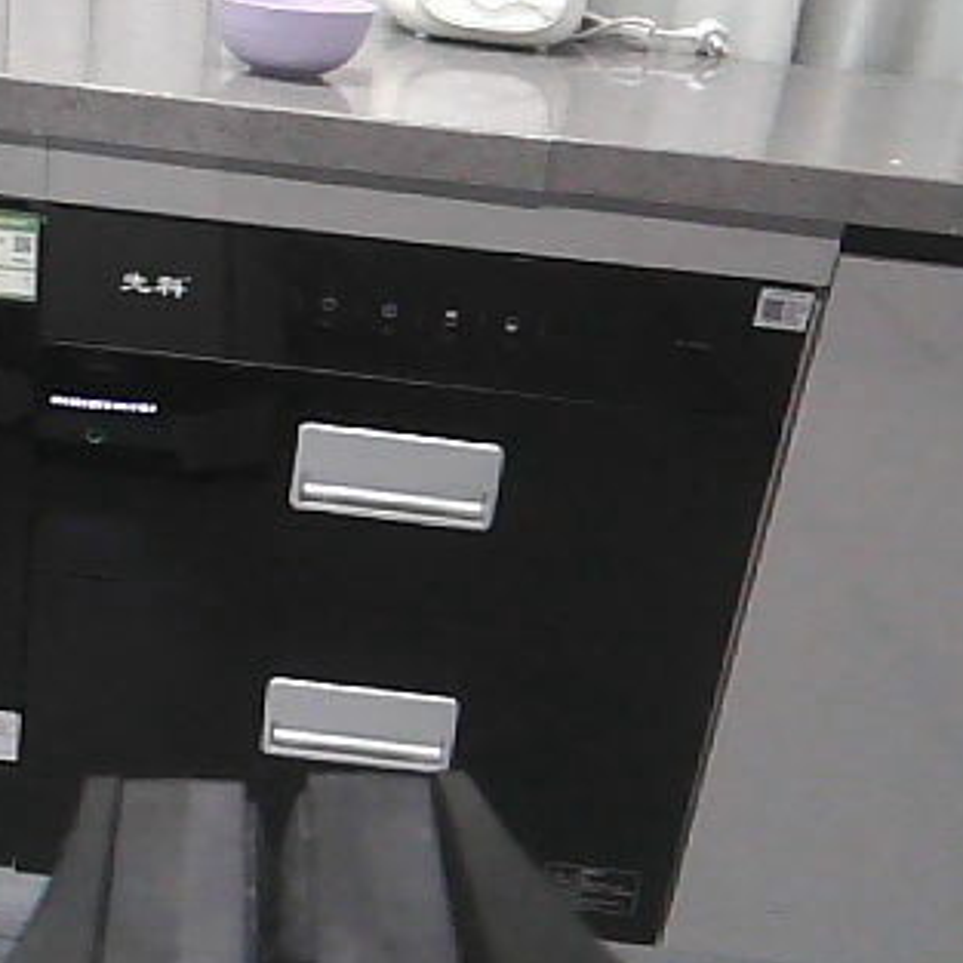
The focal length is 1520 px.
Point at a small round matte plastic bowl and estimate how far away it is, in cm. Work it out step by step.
Pixel: (290, 32)
Edge pixels: (219, 25), (360, 39)
Size in pixels = √((360 - 219)² + (39 - 25)²) = 142 px
True size ≈ 11.1 cm
Depth = focal length · true size / size in pixels = 1520 · 11.1 / 142 = 118.8 cm
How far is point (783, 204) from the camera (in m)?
1.106
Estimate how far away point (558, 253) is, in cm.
113.6
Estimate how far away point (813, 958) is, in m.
1.379
